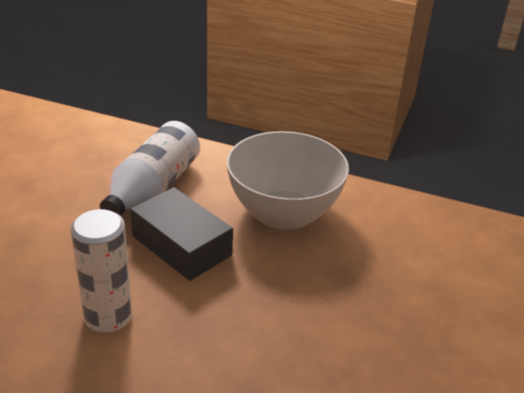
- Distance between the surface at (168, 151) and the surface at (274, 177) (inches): 6.0 inches
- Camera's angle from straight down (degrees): 54°
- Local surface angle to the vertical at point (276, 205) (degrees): 9°
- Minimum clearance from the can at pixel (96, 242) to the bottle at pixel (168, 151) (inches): 4.6 inches
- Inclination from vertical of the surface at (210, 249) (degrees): 0°
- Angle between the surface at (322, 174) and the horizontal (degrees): 62°
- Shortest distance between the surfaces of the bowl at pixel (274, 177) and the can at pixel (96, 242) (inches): 7.2 inches
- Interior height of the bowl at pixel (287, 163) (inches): 2.9 inches
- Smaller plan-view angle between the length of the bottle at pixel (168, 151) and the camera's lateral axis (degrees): 67°
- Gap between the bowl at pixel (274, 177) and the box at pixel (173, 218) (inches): 1.6 inches
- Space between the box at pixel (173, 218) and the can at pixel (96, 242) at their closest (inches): 3.0 inches
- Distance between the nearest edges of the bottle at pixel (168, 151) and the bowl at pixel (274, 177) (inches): 3.0 inches
